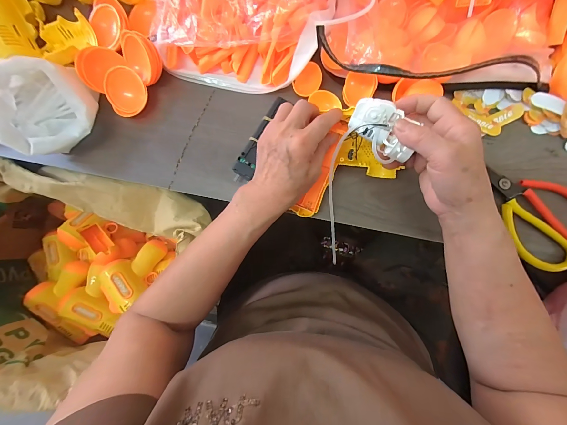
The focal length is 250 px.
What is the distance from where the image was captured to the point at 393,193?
0.980 ft

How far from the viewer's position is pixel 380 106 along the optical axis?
0.233 m

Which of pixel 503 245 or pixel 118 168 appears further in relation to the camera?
pixel 118 168

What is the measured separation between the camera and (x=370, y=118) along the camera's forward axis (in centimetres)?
23.8

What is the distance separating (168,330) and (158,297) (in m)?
0.034

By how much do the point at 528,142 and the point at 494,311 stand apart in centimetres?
20.8

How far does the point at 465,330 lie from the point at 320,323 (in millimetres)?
150

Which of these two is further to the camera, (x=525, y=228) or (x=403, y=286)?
(x=403, y=286)

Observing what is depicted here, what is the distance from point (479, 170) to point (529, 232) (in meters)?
0.137

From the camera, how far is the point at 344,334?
279 millimetres

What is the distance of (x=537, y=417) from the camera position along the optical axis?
0.652 ft

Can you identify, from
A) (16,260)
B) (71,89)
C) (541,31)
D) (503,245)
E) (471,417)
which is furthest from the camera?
(16,260)

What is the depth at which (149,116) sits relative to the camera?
1.119 feet

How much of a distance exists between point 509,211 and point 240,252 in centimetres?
30.4

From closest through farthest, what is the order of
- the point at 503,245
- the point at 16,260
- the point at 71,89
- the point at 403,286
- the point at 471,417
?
the point at 471,417
the point at 503,245
the point at 71,89
the point at 403,286
the point at 16,260

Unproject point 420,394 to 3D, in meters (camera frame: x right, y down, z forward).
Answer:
(0.105, 0.139, 0.188)

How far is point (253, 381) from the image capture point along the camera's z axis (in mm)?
184

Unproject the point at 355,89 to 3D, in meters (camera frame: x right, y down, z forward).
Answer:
(0.087, -0.149, 0.297)

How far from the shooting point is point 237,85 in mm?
331

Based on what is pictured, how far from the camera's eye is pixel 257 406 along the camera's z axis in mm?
166

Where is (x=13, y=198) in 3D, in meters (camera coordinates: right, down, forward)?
(-0.501, -0.026, 0.455)

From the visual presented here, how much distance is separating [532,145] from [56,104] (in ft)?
1.979
